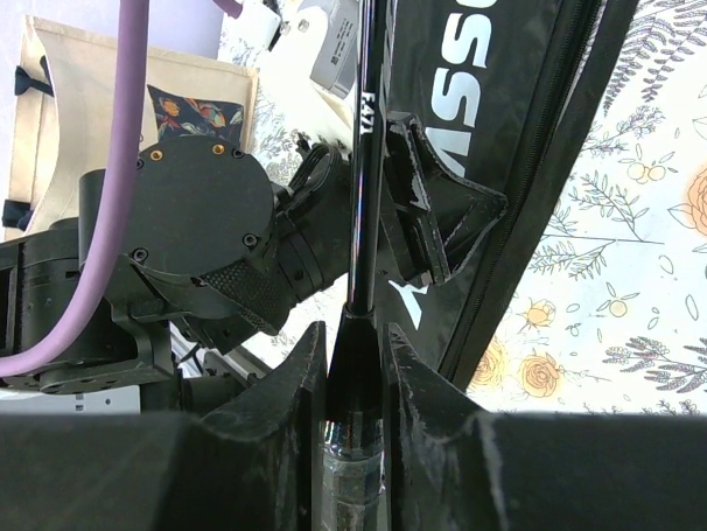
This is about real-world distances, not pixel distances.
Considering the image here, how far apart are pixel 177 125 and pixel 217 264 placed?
0.456 meters

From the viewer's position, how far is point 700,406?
0.218 meters

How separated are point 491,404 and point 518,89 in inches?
8.45

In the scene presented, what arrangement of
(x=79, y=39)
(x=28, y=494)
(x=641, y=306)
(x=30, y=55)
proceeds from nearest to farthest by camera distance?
(x=28, y=494), (x=641, y=306), (x=79, y=39), (x=30, y=55)

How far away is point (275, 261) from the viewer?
0.210 meters

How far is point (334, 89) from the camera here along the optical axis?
0.207m

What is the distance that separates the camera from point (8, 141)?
0.655m

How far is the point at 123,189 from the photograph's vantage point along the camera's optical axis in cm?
13.9

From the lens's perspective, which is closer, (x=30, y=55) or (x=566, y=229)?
(x=566, y=229)

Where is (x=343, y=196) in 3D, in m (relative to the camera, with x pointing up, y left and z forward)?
(0.036, 0.005, 0.241)

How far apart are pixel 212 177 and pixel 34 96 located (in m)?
0.595

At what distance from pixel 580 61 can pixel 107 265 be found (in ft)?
0.936

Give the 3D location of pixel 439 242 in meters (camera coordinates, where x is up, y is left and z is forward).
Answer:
(0.013, -0.047, 0.251)

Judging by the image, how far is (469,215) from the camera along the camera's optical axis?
11.04 inches

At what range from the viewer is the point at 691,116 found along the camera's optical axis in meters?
0.233

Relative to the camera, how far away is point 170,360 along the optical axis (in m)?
0.227

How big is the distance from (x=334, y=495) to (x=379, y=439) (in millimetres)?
21

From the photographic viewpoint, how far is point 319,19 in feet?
0.651

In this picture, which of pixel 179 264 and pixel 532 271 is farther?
pixel 532 271

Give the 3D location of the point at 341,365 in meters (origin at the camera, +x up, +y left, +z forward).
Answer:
(-0.027, 0.003, 0.122)

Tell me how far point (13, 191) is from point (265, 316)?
1.938ft

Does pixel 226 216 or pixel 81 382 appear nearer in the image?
pixel 226 216

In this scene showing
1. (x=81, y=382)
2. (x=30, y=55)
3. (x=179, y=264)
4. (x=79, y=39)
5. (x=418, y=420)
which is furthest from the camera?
(x=30, y=55)
